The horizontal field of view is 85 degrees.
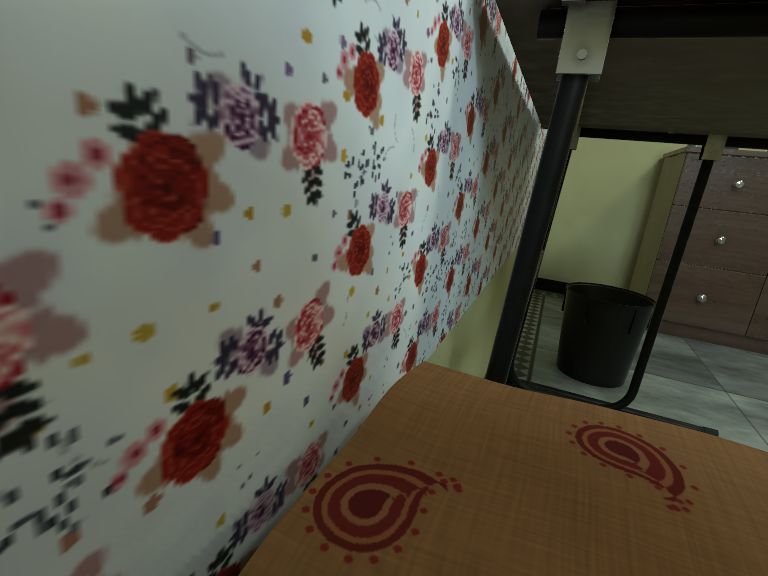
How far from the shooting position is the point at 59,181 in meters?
0.088

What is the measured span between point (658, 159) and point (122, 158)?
2.559m

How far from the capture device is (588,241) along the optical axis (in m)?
2.321

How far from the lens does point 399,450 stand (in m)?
0.214

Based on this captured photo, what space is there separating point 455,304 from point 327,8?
41.0 centimetres

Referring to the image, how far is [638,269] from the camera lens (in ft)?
7.069

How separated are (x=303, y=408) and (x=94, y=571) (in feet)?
0.339

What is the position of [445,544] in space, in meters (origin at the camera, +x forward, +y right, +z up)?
(0.162, 0.024, -0.099)

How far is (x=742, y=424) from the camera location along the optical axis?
1.189 m

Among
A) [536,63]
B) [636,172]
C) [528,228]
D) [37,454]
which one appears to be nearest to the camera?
[37,454]

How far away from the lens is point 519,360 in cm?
145.7

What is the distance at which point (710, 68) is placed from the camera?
481 millimetres

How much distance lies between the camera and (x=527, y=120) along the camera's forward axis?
87.6 cm

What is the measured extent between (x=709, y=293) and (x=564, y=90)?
1881mm

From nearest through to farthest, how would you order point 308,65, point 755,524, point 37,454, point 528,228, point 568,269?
point 37,454, point 308,65, point 755,524, point 528,228, point 568,269

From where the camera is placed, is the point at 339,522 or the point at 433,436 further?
the point at 433,436

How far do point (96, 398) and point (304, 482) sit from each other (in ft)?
0.482

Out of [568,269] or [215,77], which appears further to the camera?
[568,269]

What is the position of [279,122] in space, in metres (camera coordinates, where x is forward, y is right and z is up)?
(0.149, -0.037, 0.059)

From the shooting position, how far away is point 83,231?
3.72 inches

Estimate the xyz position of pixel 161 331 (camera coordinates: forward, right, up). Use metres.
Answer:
(0.120, -0.063, -0.012)

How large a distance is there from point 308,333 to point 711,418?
144.3 cm

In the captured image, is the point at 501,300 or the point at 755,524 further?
the point at 501,300
